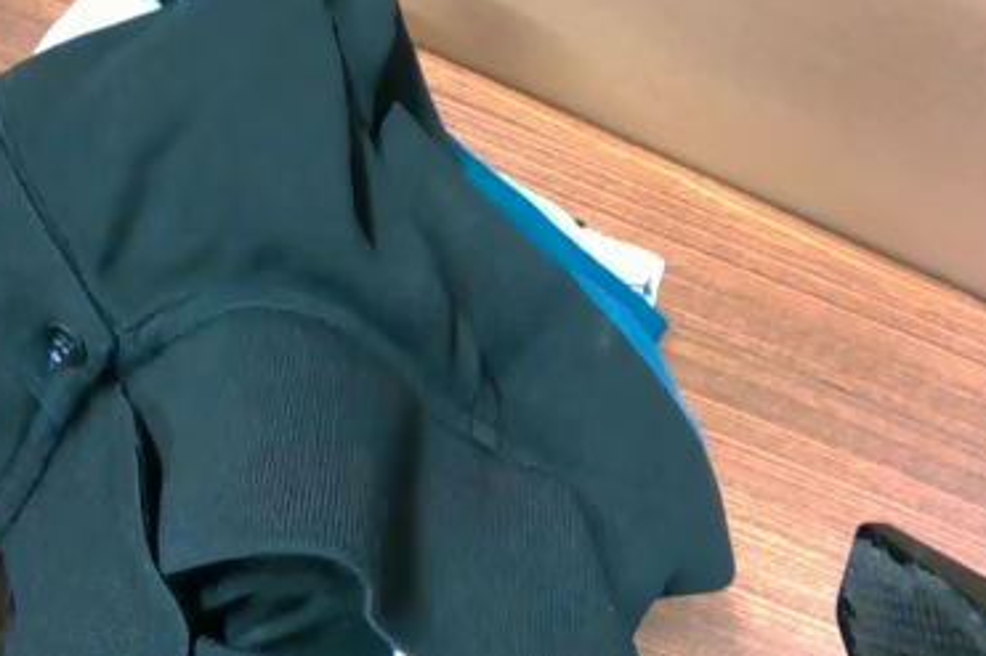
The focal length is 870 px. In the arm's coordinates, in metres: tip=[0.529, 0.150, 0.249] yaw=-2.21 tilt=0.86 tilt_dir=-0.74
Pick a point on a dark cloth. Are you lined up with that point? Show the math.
Dark cloth: at (168, 330)
Where the gripper would land if it went straight down: (378, 592)
Error right in the image ≈ -0.050 m
Error up in the image ≈ 0.057 m
Image right, in the arm's axes = (cos(yaw), sin(yaw)) = (cos(-2.21), sin(-2.21)) = (-0.597, -0.803)
Image up, in the arm's axes = (-sin(yaw), cos(yaw)) = (0.803, -0.597)
Move = error right × image right + error up × image up = -0.050 × (-0.597, -0.803) + 0.057 × (0.803, -0.597) = (0.076, 0.006) m
Target = tip + move = (0.529, 0.150) + (0.076, 0.006) = (0.605, 0.156) m
Length of the move = √(0.076² + 0.006²) = 0.076 m
Lined up (within 0.02 m)? 0.076 ≥ 0.02, so no
